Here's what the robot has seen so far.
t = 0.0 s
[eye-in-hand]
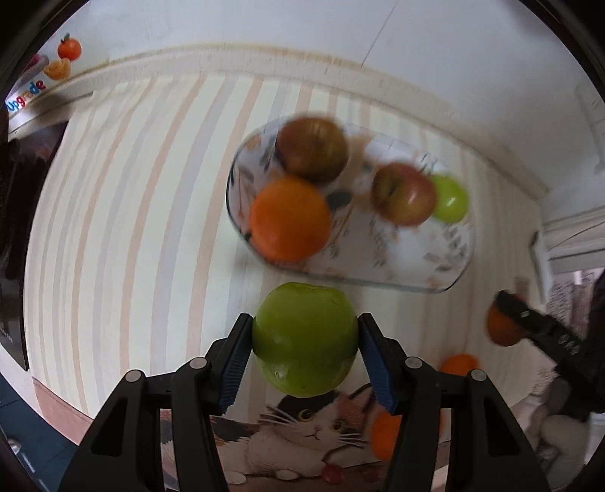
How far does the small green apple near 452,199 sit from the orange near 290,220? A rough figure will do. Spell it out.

seventeen centimetres

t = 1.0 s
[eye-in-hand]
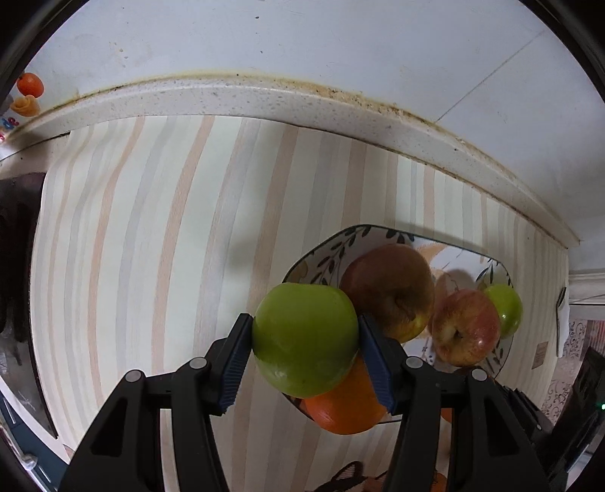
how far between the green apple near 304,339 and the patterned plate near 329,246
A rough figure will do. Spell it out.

eight centimetres

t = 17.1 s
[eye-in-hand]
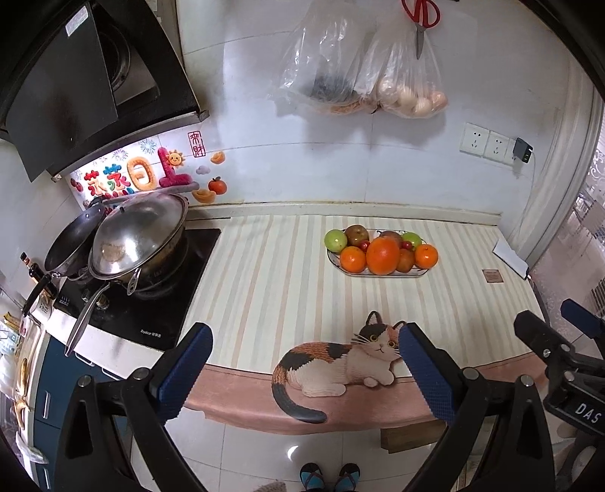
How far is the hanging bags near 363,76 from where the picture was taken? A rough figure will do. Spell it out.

thirty-three centimetres

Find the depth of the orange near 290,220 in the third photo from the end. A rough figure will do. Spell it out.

sixteen centimetres

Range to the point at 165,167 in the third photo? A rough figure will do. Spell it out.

sixty centimetres

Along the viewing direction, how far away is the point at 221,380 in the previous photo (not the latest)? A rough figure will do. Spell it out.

seven centimetres

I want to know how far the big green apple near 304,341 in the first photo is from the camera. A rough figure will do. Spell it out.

nine centimetres

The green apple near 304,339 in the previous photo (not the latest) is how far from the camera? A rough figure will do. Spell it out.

nine centimetres

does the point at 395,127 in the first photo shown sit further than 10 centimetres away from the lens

yes

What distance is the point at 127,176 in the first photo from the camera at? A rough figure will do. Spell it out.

nineteen centimetres

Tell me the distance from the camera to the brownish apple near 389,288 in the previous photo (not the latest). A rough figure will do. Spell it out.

twelve centimetres

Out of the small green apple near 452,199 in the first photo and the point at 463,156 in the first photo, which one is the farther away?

the point at 463,156 in the first photo

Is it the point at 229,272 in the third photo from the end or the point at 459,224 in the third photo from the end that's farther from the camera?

the point at 459,224 in the third photo from the end

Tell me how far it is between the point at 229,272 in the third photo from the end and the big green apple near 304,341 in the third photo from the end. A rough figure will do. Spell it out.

thirteen centimetres

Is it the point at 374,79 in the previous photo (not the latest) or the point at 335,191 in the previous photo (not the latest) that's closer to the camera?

the point at 374,79 in the previous photo (not the latest)

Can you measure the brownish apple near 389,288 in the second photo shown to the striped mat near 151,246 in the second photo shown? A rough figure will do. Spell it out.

eighteen centimetres

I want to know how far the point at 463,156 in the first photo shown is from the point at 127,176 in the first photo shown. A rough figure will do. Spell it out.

forty-seven centimetres

